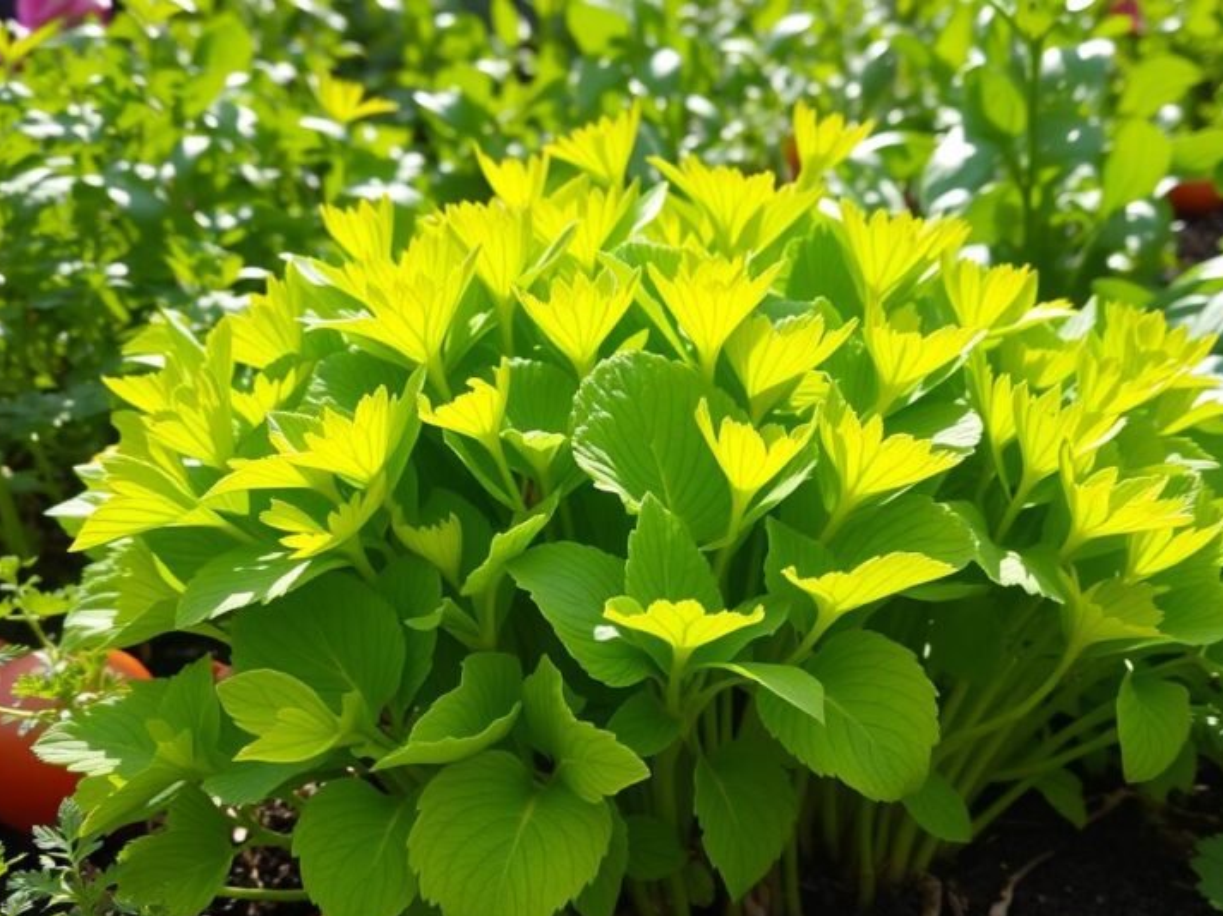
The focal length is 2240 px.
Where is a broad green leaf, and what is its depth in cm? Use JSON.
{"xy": [505, 849], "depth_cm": 65.4}
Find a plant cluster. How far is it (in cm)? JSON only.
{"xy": [656, 556], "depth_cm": 66.1}
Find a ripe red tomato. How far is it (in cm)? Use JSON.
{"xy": [11, 747], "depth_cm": 84.6}
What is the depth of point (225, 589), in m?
0.674
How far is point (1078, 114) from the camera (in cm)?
103.6
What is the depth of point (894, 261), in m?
0.767
